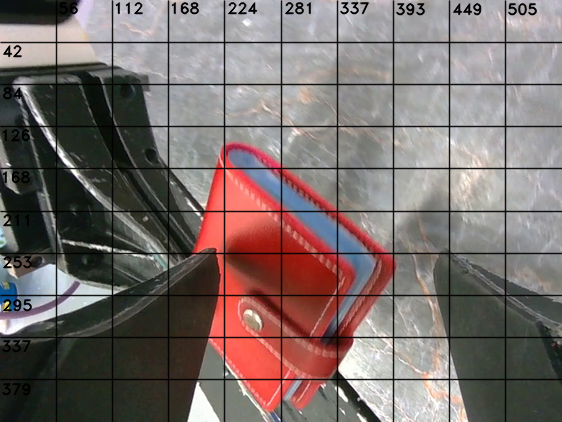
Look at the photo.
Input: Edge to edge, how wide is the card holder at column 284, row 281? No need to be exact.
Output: About 77mm.
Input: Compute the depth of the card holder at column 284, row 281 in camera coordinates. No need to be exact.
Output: Looks like 140mm.
